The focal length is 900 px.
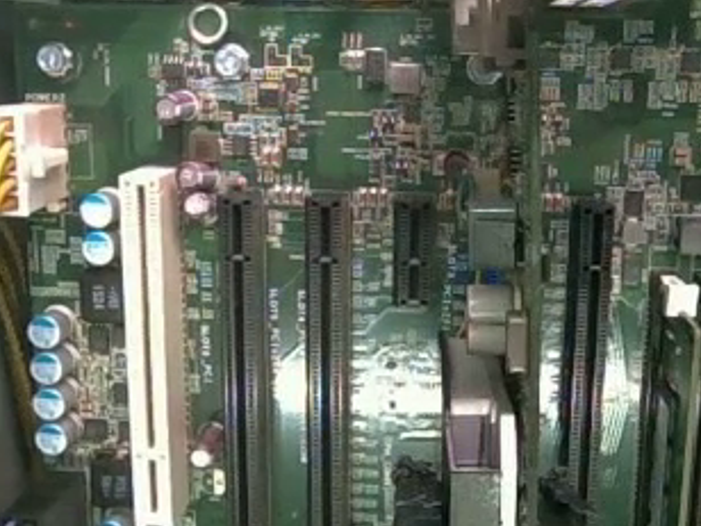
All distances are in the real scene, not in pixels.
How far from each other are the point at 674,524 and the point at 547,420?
0.042 meters

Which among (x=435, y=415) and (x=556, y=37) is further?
(x=435, y=415)

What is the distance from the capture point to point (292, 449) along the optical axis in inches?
8.97

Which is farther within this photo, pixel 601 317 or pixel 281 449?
pixel 281 449

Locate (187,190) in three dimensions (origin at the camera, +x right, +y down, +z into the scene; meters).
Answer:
(-0.037, -0.017, 0.213)

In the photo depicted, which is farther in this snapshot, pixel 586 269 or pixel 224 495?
pixel 224 495

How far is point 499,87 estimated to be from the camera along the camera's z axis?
8.00 inches

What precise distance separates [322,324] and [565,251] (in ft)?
0.199

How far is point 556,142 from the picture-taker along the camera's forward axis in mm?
204

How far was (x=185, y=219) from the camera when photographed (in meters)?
0.219

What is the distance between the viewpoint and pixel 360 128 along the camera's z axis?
0.209 meters

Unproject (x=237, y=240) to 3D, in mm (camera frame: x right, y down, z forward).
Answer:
(-26, -6, 216)

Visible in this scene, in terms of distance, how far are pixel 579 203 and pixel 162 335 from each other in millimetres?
102

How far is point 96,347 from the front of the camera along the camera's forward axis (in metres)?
0.228

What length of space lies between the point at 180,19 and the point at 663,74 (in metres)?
0.112

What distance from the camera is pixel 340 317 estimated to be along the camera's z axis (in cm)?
21.8

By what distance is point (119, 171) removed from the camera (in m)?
0.219

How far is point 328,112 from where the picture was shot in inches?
8.26

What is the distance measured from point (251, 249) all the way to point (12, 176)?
5.4 cm

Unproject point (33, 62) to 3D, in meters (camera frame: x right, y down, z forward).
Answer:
(-0.074, -0.047, 0.216)

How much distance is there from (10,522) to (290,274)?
86 mm
